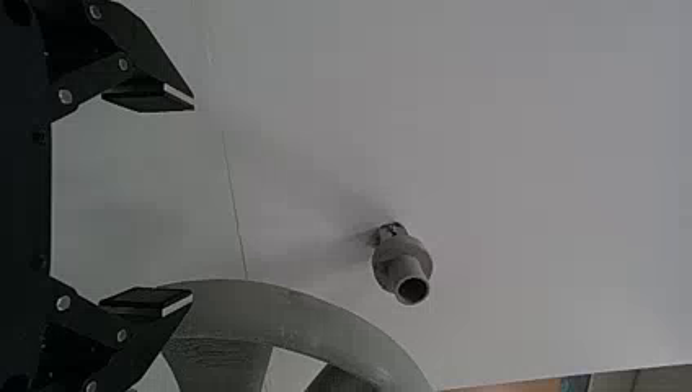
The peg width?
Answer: 2.6 in.
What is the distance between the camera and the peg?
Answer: 14.8 in.
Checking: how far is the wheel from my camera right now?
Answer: 7.6 in.
